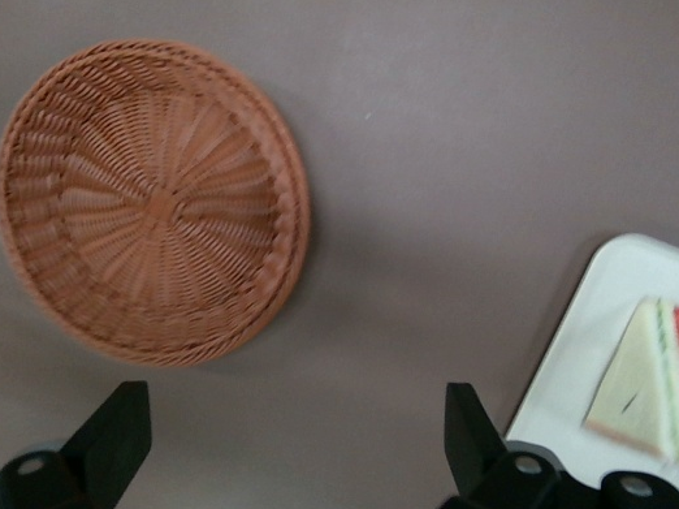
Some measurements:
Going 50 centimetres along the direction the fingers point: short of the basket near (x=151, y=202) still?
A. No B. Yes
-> A
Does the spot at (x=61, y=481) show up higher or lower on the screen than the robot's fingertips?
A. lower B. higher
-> A
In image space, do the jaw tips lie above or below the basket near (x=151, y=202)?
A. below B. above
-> A
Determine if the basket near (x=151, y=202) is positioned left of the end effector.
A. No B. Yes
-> B
